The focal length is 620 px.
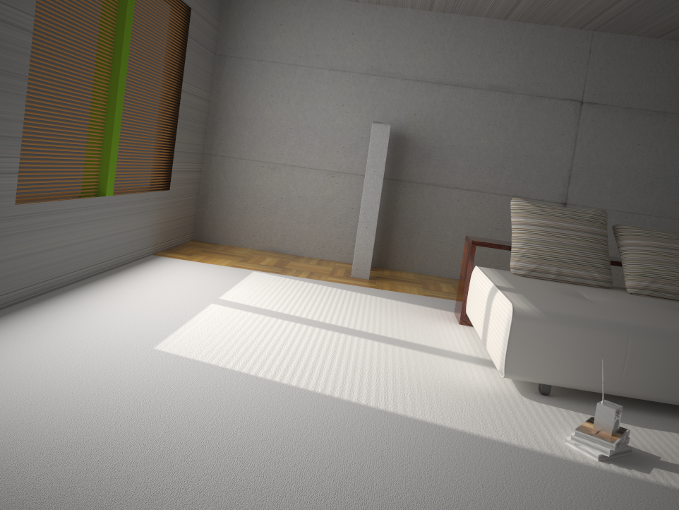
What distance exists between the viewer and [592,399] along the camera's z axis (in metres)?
3.84

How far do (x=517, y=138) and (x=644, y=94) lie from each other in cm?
154

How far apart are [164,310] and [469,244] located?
2.54 metres

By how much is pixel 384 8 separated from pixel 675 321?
5014 millimetres

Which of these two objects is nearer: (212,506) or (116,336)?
(212,506)

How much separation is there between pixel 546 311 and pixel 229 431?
197cm

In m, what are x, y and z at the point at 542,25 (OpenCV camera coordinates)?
(2.40, -2.71, 7.16)

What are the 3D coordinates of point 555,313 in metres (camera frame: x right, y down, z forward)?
(1.26, 0.34, 3.67)

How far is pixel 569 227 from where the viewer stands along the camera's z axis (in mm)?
4956

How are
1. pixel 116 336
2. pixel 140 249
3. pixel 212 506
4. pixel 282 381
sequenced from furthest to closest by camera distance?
pixel 140 249, pixel 116 336, pixel 282 381, pixel 212 506

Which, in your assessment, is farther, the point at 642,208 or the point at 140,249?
the point at 642,208

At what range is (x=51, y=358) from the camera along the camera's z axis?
129 inches

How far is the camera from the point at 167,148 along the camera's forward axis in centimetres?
660

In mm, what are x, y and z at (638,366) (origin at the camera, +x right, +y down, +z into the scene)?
(1713, 638, 3632)

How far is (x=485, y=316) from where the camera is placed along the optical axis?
4.30 meters

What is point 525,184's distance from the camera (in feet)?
24.4

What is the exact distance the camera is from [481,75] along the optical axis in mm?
7296

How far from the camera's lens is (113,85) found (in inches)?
198

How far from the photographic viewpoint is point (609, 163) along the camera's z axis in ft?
24.0

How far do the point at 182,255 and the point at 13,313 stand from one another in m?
2.81

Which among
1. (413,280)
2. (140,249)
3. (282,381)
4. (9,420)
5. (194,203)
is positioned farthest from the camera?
(194,203)

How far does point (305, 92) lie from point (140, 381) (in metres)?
5.08

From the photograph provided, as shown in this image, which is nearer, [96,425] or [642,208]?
[96,425]
